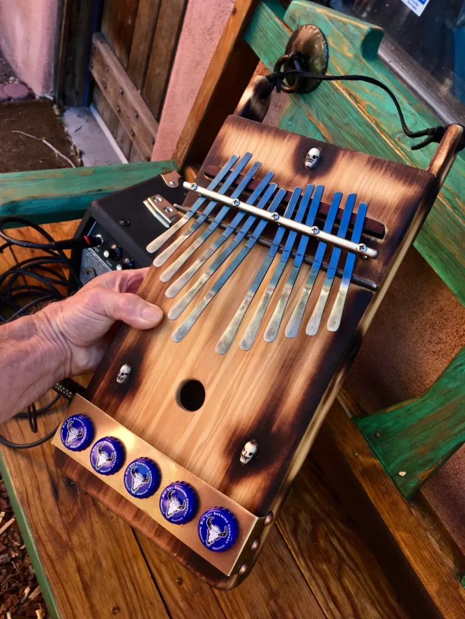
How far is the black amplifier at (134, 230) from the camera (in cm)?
90.1
